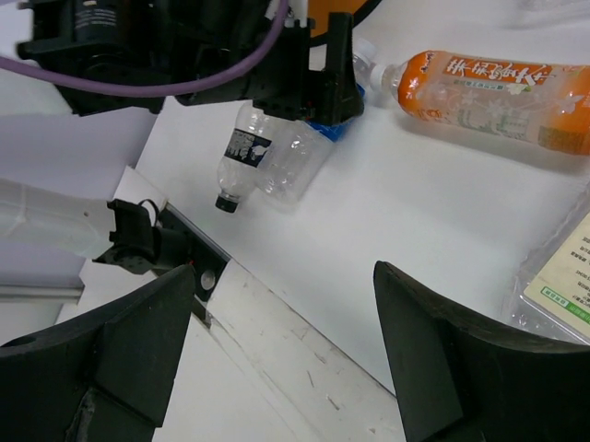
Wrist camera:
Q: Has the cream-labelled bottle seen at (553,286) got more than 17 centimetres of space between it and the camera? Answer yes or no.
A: Yes.
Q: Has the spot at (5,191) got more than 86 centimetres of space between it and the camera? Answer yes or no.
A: No.
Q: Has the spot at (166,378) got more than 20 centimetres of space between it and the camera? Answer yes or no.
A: No.
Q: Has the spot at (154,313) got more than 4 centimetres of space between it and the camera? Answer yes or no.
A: Yes.
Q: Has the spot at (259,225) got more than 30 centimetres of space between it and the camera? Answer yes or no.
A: Yes.
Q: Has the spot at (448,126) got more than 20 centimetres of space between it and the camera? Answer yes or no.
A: Yes.
